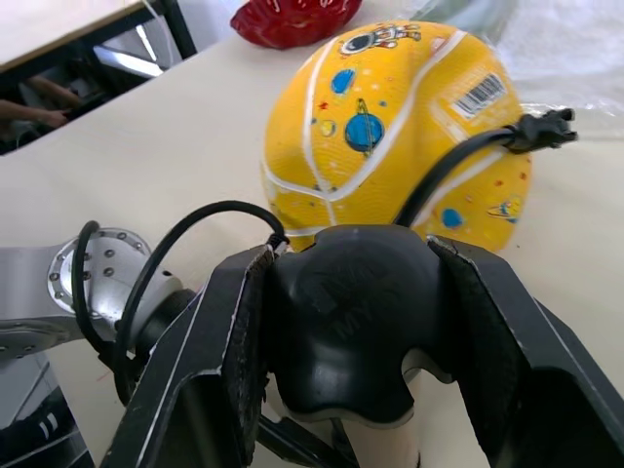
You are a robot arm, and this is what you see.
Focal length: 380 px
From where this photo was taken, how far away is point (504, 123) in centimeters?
20.3cm
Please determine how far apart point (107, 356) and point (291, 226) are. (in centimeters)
13.2cm
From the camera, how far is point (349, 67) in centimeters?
20.4cm
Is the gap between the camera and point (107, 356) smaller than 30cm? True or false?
true
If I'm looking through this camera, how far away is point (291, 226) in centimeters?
23.1cm
